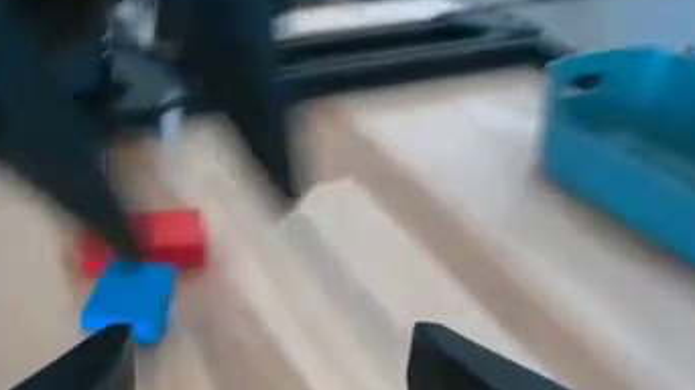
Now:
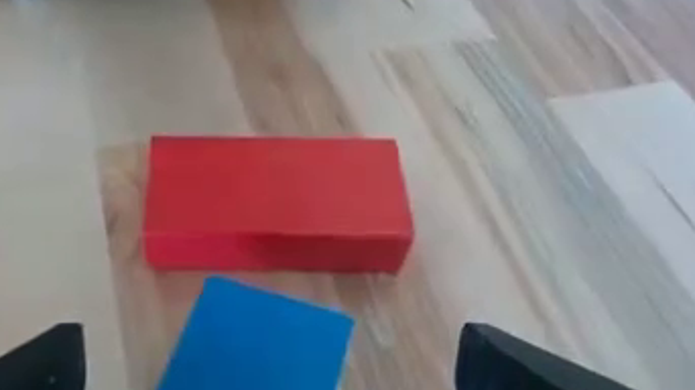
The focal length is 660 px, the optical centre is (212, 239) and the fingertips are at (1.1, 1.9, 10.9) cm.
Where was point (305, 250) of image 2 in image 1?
[157, 255]
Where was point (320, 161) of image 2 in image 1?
[165, 220]
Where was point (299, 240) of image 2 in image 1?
[154, 250]
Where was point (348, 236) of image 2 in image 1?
[177, 244]
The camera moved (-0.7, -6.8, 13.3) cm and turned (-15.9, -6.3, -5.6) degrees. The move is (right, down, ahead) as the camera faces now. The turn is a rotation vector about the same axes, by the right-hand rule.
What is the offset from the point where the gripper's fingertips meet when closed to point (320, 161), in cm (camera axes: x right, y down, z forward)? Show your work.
In image 1: (165, 220)
Lens distortion: small
Without the rotation = (165, 220) rotated by (15.9, 6.3, 5.6) degrees = (249, 29)
Disparity in y = 29 - 161 = -132 px
Pixels from centre = 29 - 239 = -210 px
Depth = (focal length * move down - pixels from centre * move ahead) / disparity = (660 * (-6.8) - (-210) * 13.3) / (-132) = (-4488 - (-2793)) / (-132) = -1695 / (-132) = 12.8 cm
Right of the camera = (x - centre x) * depth / focal length = (320 - 212) * 12.8 / 660 = 2.1 cm
Down from the camera = (y - centre y) * depth / focal length = (161 - 239) * 12.8 / 660 = -1.5 cm
Offset = (right, down, depth) - fingertips = (2.1, -1.5, 12.8) - (1.1, 1.9, 10.9) = (1.0, -3.4, 1.9) cm
Is that point where the fingertips would close? no
